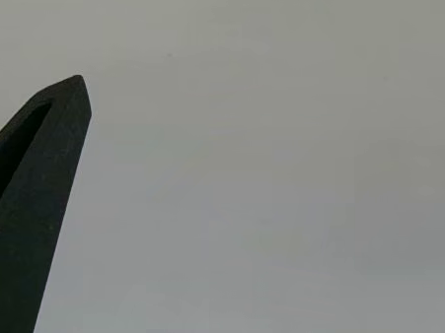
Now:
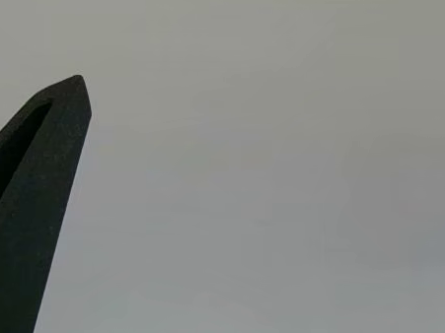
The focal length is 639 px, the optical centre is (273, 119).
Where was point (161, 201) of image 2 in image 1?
[161, 196]
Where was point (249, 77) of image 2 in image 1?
[252, 74]
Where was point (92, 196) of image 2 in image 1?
[92, 190]
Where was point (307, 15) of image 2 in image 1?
[312, 12]
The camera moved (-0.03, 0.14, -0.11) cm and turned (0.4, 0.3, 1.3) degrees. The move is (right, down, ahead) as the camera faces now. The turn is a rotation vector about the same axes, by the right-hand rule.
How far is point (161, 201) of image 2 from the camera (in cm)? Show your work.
Same point in image 1: (161, 196)
Lens distortion: small
Corrected for the turn = (161, 196) rotated by (-0.4, -0.3, -1.3) degrees = (159, 203)
Parallax in x = 159 - 161 = -2 px, too small to triangulate
Depth ≈ 40.7 cm
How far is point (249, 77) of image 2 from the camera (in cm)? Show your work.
Same point in image 1: (252, 74)
Lens distortion: small
Corrected for the turn = (252, 74) rotated by (-0.4, -0.3, -1.3) degrees = (248, 79)
Parallax in y = 79 - 77 = 2 px, too small to triangulate
Depth ≈ 51.3 cm
